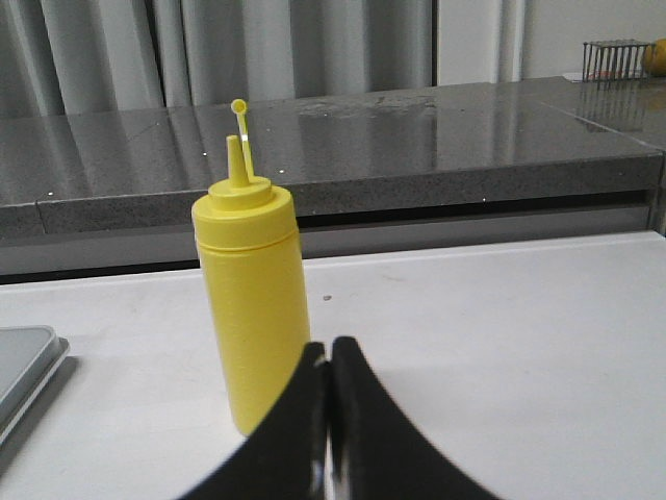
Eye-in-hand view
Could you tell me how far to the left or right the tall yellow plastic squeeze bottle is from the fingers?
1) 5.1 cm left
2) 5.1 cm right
1)
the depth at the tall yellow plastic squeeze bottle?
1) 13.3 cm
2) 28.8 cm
2)
